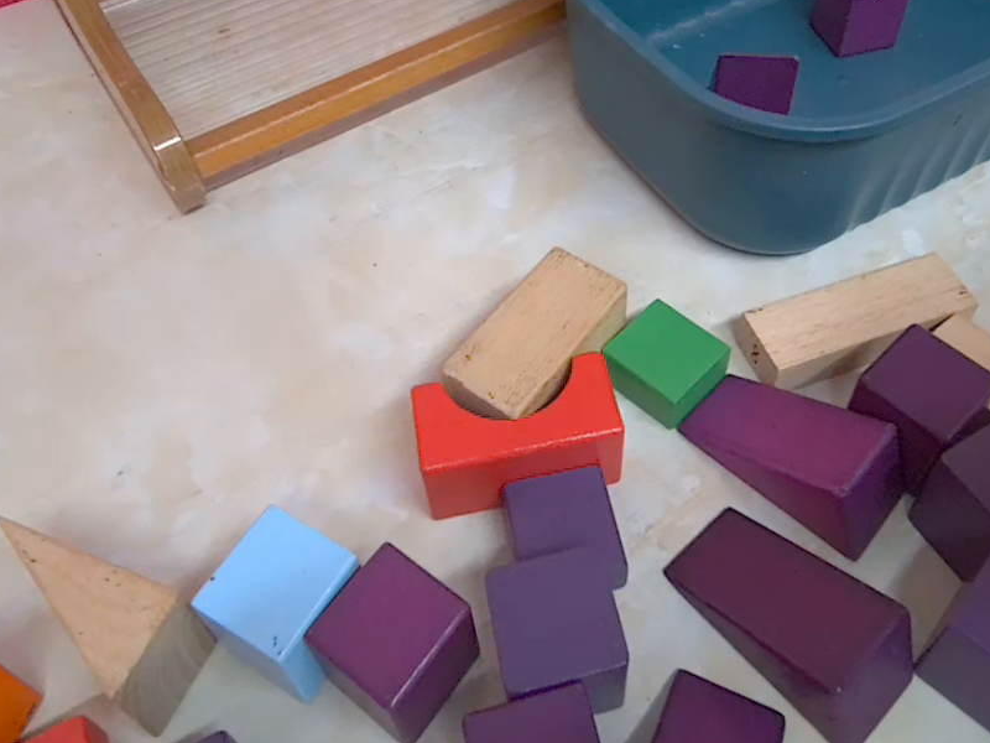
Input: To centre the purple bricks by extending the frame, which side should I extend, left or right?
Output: right
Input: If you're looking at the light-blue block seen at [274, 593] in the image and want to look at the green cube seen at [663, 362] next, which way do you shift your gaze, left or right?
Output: right
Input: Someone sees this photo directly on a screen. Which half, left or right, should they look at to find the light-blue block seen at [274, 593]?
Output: left
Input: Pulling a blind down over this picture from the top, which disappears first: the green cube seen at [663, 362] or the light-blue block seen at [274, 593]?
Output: the green cube
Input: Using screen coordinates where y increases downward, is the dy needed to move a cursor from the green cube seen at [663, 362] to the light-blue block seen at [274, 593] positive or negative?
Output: positive
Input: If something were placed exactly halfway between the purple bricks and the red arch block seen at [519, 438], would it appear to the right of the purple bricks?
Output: no
